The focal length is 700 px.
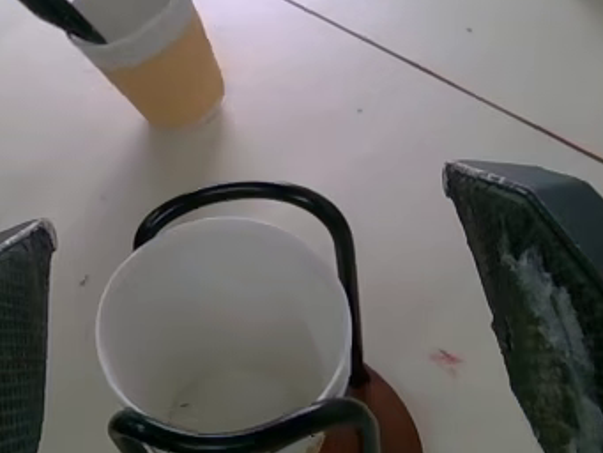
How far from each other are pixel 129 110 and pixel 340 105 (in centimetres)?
12.9

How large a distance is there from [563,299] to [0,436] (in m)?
0.061

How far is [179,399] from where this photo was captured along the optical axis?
0.852ft

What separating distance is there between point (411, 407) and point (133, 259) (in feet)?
0.428

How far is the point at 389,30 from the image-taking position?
17.60 inches

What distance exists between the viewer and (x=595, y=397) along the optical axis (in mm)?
72

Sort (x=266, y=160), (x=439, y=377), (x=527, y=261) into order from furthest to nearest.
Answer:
1. (x=266, y=160)
2. (x=439, y=377)
3. (x=527, y=261)

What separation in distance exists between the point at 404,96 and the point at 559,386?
1.122ft

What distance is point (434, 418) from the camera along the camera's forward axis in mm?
280

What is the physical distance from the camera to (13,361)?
0.080m

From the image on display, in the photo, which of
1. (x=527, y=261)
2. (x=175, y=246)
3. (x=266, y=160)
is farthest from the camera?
(x=266, y=160)

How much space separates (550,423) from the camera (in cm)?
8.3

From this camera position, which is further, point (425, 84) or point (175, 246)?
point (425, 84)

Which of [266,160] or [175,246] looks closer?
[175,246]

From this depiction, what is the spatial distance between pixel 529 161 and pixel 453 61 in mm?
91

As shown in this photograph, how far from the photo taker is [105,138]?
40.6cm

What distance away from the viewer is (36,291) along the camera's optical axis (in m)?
0.092

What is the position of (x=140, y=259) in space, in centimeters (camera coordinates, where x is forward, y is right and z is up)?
(21.6, -5.0, -1.0)

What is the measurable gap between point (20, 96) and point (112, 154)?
0.105 m

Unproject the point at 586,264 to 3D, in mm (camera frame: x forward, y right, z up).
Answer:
(72, 27, -3)

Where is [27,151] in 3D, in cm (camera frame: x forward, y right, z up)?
(41.0, -16.8, 4.6)

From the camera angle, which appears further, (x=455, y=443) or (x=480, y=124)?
(x=480, y=124)

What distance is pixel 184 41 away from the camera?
1.206 ft
